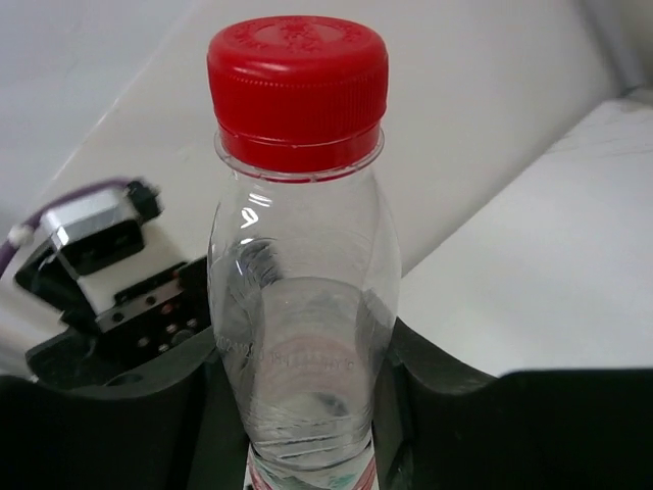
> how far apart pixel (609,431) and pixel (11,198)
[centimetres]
66
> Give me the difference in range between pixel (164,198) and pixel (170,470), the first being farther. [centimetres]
51
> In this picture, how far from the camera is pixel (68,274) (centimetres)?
22
